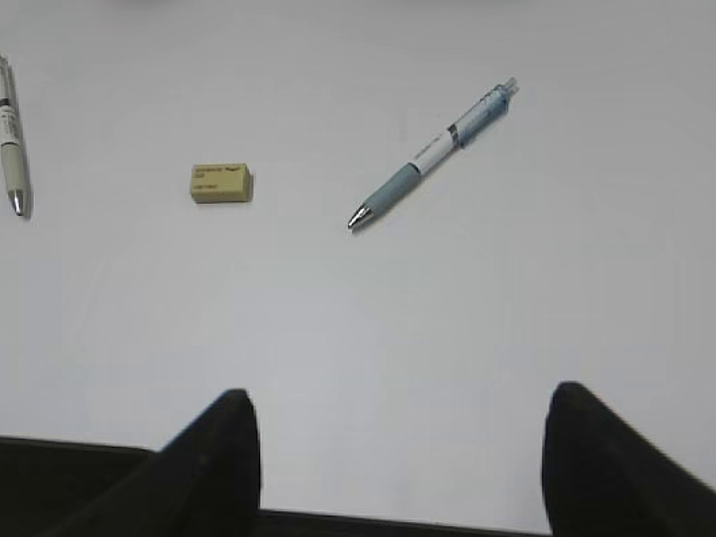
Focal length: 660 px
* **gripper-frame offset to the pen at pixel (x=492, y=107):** Right: 61 millimetres; up: 13 millimetres; forward: 317 millimetres.
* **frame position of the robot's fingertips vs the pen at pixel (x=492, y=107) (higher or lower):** Lower.
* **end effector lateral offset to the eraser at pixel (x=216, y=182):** Left: 104 millimetres.
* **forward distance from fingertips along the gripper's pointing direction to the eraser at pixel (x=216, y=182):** 284 millimetres.
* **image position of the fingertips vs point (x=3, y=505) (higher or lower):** Higher.
